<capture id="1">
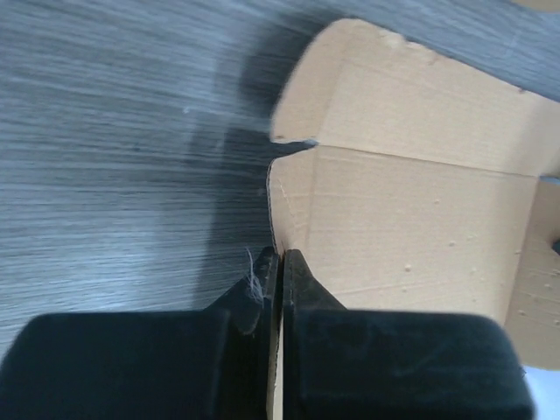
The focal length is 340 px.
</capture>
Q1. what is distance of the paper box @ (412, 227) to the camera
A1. 9.2 inches

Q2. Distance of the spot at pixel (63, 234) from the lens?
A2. 5.4 inches

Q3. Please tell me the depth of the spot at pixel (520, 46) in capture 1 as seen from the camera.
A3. 8.7 inches

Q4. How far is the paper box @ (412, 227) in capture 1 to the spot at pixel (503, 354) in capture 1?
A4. 8.4 inches

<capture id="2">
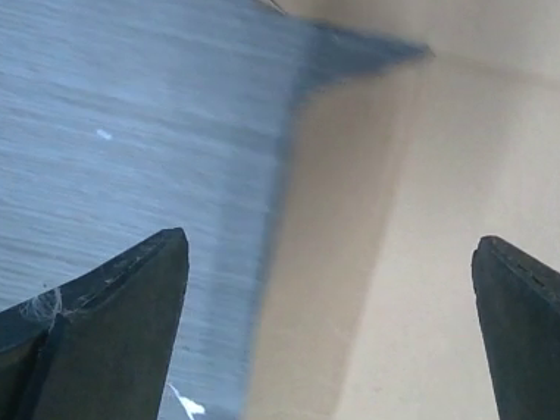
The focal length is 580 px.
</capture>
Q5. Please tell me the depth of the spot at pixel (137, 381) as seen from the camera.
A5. 4.7 inches

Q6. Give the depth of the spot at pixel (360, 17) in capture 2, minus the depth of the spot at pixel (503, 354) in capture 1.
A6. 5.9 inches

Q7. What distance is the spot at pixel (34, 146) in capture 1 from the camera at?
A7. 4.7 inches

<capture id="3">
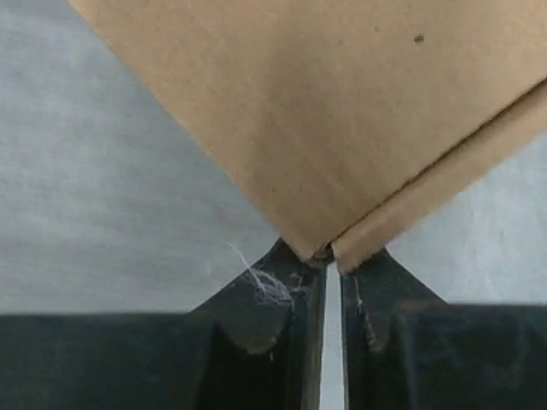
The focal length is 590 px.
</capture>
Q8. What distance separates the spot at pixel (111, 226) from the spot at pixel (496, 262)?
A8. 4.2 inches

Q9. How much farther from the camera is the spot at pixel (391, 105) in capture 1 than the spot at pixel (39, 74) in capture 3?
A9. 1.5 inches

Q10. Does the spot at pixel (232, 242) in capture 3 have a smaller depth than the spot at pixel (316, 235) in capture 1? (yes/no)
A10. Yes

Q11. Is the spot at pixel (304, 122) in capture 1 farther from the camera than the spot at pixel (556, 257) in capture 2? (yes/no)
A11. No

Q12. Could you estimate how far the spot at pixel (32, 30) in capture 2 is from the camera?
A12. 7.7 inches

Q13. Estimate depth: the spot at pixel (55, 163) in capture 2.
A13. 8.5 inches

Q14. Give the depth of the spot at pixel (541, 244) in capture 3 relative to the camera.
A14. 6.4 inches

